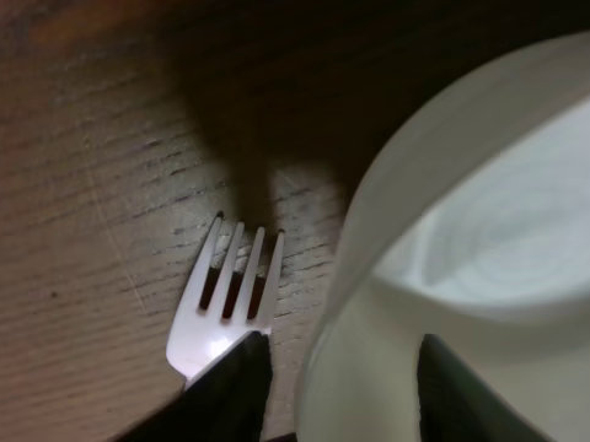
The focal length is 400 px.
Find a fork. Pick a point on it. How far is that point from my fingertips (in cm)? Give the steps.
Where the fingertips would meet: pixel (338, 365), depth ~ 9.5 cm
Fork: pixel (208, 333), depth ~ 10.3 cm
Forward = object depth - fingertip depth = 10.3 - 9.5 = 0.8 cm
Right of the fingertips ~ -3.4 cm
Down from the fingertips ~ -0.5 cm
Distance = sqrt(forward**2 + right**2 + down**2) = sqrt(0.8**2 + (-3.4)**2 + (-0.5)**2) = 3.5 cm
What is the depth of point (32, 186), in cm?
8.8
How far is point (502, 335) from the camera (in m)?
0.123
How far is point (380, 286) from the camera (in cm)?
10.8
